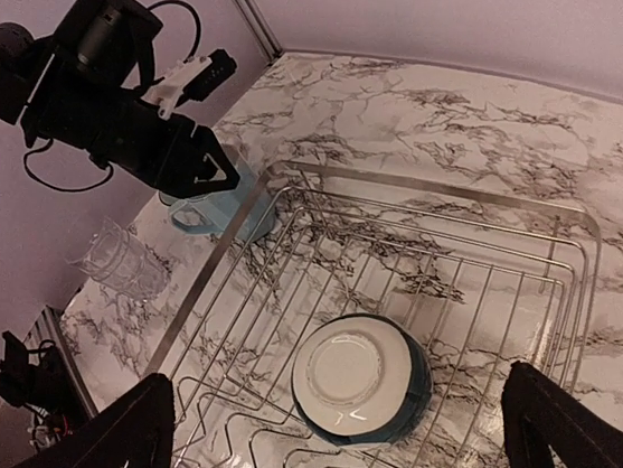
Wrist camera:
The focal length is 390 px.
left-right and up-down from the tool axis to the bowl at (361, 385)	2 centimeters to the right / 13 centimeters down
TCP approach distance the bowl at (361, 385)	10 centimeters
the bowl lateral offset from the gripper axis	2 centimeters to the right
